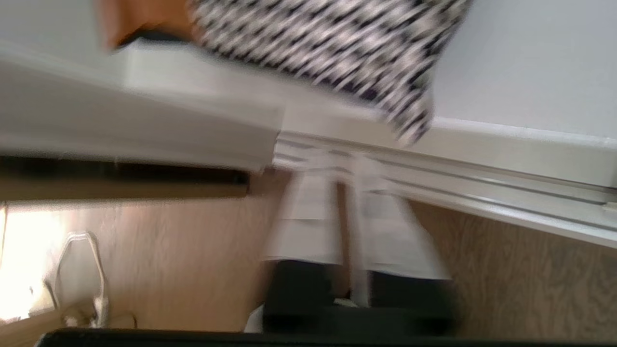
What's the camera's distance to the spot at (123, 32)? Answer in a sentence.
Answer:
The camera is separated from the spot at (123, 32) by 31.9cm.
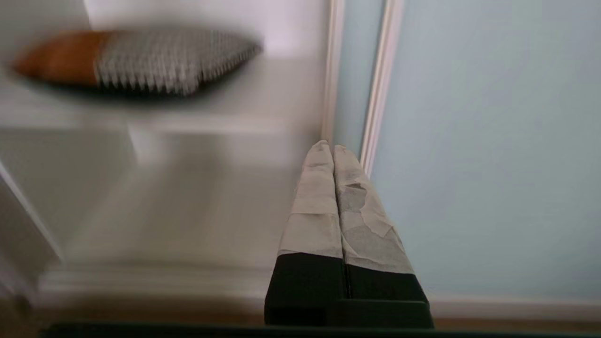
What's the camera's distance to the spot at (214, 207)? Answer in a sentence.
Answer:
The camera is separated from the spot at (214, 207) by 99.5cm.
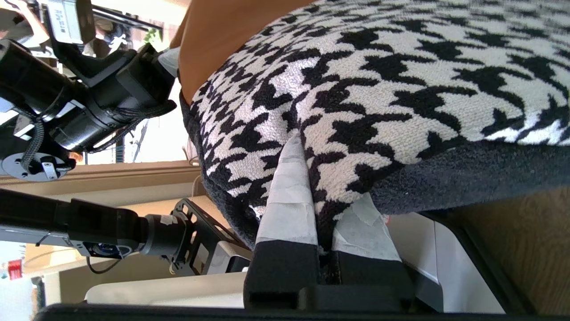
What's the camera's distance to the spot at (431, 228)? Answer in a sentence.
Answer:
The camera is separated from the spot at (431, 228) by 44.4cm.
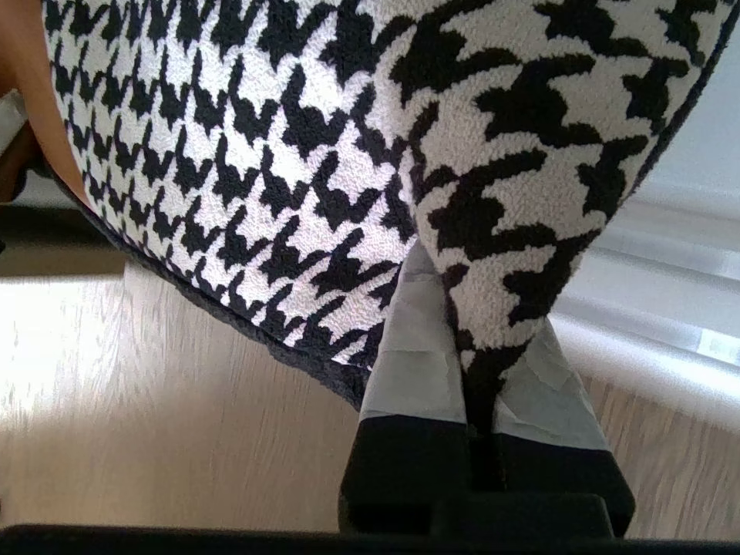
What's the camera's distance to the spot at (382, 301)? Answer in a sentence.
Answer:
The camera is separated from the spot at (382, 301) by 16.7cm.
